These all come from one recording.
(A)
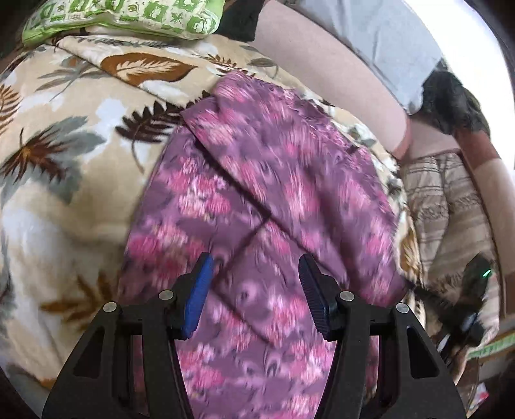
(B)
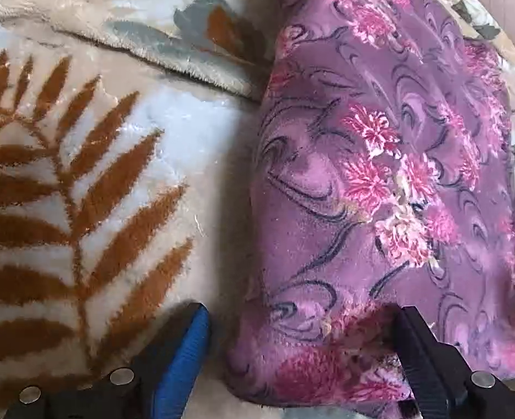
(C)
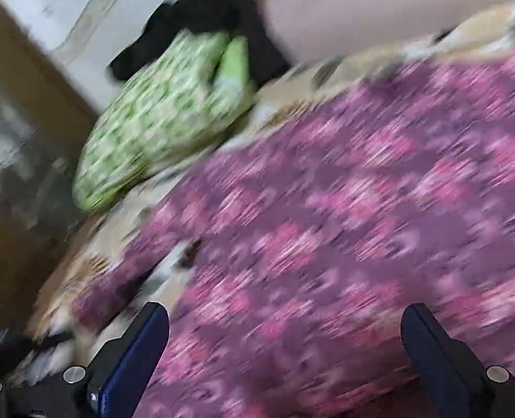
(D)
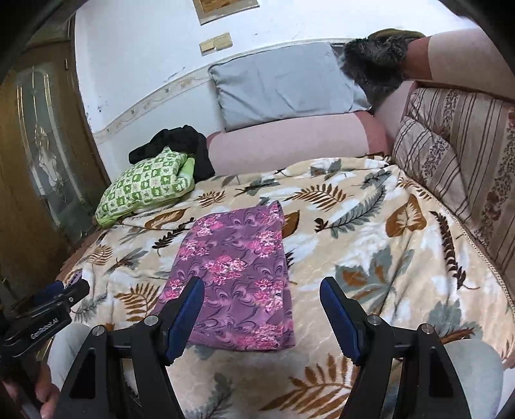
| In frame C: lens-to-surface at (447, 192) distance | 22.2 centimetres |
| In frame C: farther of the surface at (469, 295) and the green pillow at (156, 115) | the green pillow at (156, 115) |
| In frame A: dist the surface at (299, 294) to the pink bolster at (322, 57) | 53.4 centimetres |
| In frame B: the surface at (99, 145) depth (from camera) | 11.9 centimetres |
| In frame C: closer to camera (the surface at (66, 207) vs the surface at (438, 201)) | the surface at (438, 201) |
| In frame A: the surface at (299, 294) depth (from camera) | 17.7 centimetres |
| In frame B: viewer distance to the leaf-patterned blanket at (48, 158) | 10.8 centimetres |
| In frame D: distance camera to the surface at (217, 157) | 73.7 centimetres |
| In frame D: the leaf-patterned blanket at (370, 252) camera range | 30.8 centimetres |
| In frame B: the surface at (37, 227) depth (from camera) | 9.8 centimetres |
